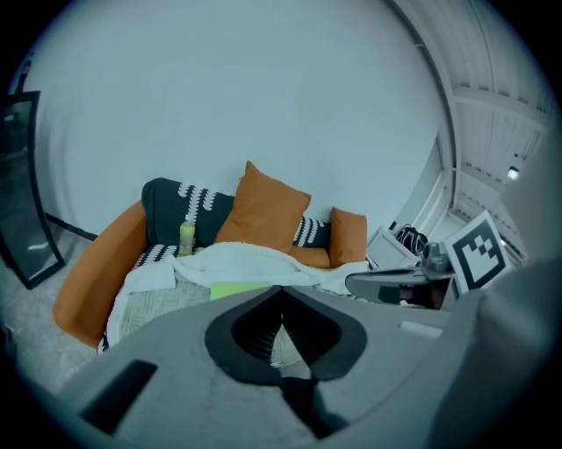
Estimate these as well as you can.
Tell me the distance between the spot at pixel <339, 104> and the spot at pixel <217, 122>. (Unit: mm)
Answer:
approx 650mm
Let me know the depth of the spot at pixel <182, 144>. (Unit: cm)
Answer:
48.0cm.
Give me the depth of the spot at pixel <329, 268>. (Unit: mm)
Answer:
I'd estimate 809mm.
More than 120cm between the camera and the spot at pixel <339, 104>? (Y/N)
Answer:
N.
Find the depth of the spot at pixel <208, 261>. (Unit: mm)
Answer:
The camera is 477mm from the spot at pixel <208, 261>.
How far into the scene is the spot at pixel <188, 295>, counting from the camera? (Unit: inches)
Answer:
Maybe 14.9in.
